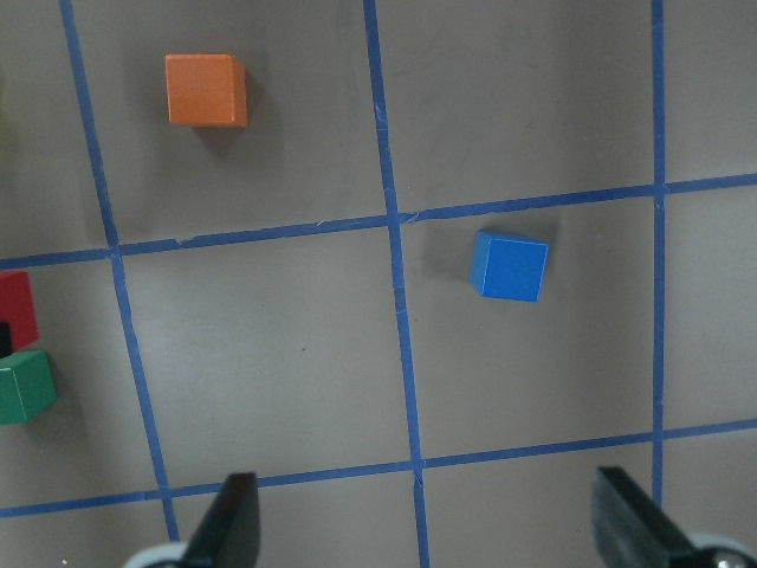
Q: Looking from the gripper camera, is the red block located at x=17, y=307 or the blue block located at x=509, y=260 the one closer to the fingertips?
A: blue block
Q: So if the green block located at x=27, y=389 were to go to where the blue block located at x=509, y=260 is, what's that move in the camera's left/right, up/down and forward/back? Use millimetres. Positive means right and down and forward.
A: [409, -110, -21]
